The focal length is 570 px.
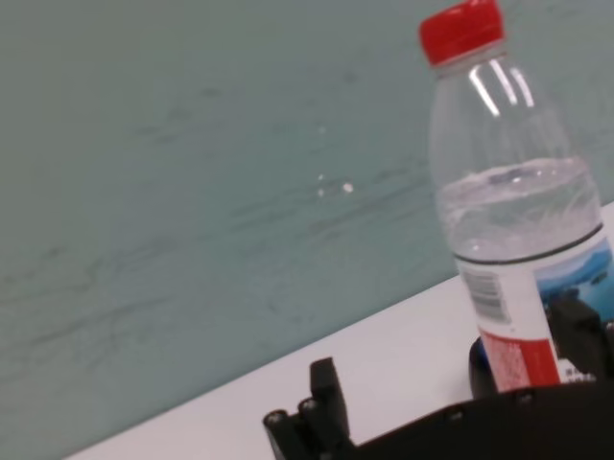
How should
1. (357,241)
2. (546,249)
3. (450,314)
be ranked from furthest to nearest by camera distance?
(357,241) → (450,314) → (546,249)

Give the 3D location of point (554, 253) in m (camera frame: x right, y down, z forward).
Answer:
(0.094, 0.005, 0.227)

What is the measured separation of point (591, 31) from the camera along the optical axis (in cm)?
59.4

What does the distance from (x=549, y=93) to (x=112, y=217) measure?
0.437 meters

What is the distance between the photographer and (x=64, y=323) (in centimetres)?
46.2

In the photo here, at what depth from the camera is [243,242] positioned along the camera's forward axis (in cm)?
50.2

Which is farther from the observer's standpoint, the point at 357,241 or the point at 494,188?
the point at 357,241

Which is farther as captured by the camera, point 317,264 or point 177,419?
point 317,264

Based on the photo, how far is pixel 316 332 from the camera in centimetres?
53.5

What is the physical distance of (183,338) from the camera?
0.495 metres

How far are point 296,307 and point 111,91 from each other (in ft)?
0.782

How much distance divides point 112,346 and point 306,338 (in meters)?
0.168

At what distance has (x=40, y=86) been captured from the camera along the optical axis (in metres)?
0.434

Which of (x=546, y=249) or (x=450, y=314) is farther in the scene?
(x=450, y=314)

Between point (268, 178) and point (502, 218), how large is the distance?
29.8 centimetres

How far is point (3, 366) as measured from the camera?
1.481ft

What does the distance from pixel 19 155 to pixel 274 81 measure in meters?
0.208

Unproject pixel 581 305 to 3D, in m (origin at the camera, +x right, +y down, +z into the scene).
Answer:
(0.088, 0.021, 0.191)

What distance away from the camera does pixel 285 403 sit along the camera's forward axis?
1.460 feet

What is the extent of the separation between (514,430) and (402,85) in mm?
445

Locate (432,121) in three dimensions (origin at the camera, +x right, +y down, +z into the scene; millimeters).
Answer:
(51, -52, 252)

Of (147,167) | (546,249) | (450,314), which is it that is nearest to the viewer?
(546,249)

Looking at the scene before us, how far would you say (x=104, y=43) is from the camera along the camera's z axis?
445 millimetres
